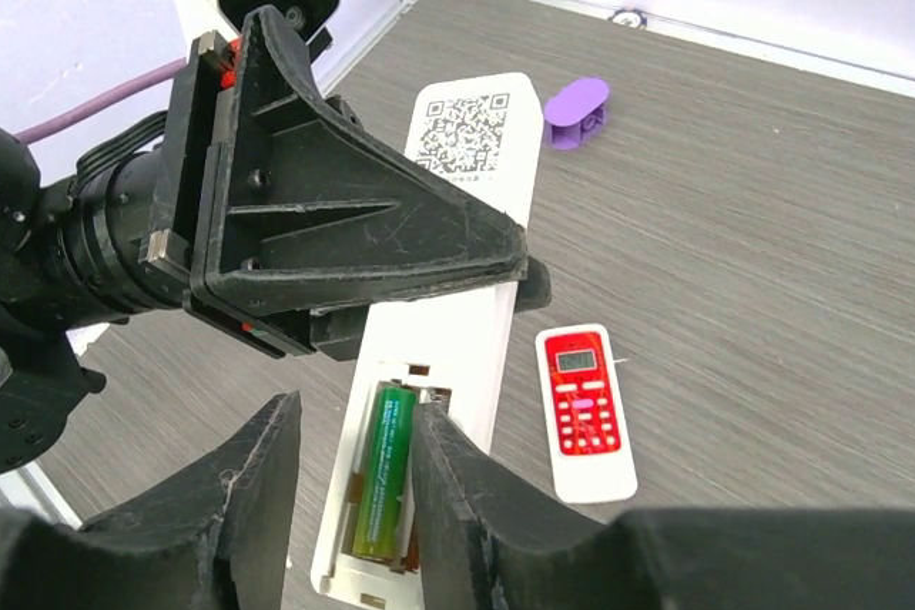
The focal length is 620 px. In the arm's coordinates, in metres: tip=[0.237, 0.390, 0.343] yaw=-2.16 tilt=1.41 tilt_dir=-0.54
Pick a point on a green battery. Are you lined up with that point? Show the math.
Green battery: pixel (376, 533)
Where the gripper would land, going straight down: (368, 432)
Error right in the picture ≈ 0.001 m
Error up in the picture ≈ -0.025 m
Picture right, in the arm's axes = (cos(yaw), sin(yaw)) = (cos(-2.16), sin(-2.16)) = (-0.556, -0.831)
Picture up, in the arm's axes = (-sin(yaw), cos(yaw)) = (0.831, -0.556)
Move = error right × picture right + error up × picture up = 0.001 × (-0.556, -0.831) + (-0.025) × (0.831, -0.556) = (-0.021, 0.013) m
Goal = tip + move = (0.237, 0.390) + (-0.021, 0.013) = (0.216, 0.403) m
Distance to move = √((-0.021)² + 0.013²) = 0.025 m
Lined up (within 0.02 m)? 0.025 ≥ 0.02, so no
